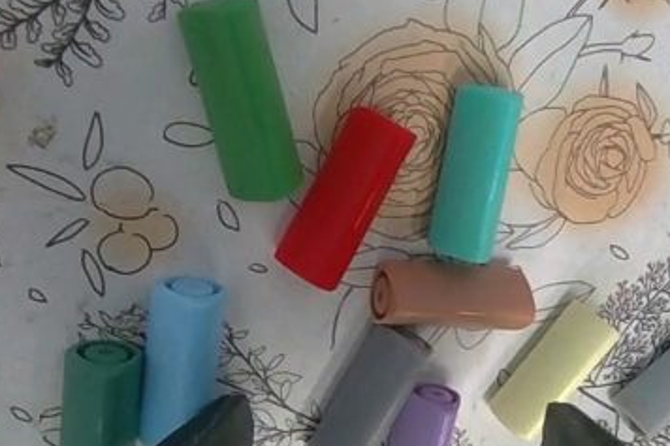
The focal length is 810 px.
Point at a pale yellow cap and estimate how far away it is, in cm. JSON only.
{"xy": [554, 366], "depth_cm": 17.0}
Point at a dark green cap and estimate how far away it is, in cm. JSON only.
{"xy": [98, 413], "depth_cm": 13.1}
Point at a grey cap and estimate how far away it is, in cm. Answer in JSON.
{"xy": [364, 401], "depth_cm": 15.5}
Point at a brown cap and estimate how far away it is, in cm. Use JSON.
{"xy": [456, 296], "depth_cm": 15.1}
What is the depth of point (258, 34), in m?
0.122
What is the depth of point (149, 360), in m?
0.136
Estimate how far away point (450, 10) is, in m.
0.138
